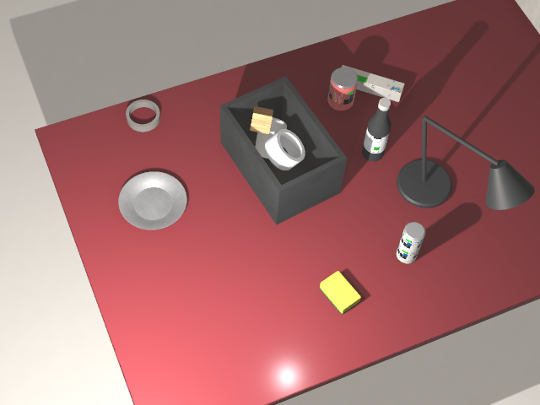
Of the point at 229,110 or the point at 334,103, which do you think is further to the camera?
the point at 334,103

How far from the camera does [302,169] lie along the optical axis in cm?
254.0

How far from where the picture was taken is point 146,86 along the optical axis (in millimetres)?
3661

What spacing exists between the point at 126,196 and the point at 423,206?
78.7 cm

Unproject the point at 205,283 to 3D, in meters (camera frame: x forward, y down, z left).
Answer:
(2.357, 0.205, 0.163)

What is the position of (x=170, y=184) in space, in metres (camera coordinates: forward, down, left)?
(2.487, -0.048, 0.266)

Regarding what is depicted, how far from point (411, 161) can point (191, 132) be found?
0.611m

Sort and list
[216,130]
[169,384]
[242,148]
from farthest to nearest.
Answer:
[216,130] → [242,148] → [169,384]

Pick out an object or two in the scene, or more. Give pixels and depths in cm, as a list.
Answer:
- plate (152, 200): 247.0 cm

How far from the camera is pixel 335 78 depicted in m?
2.567

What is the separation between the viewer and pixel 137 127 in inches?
101.23

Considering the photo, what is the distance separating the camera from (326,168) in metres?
2.345

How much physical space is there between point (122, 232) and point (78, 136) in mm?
331

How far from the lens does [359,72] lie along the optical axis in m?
2.668

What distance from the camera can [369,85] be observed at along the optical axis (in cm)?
265.4

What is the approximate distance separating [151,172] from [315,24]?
1.596 metres

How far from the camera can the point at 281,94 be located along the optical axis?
8.274 ft

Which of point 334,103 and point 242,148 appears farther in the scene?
point 334,103
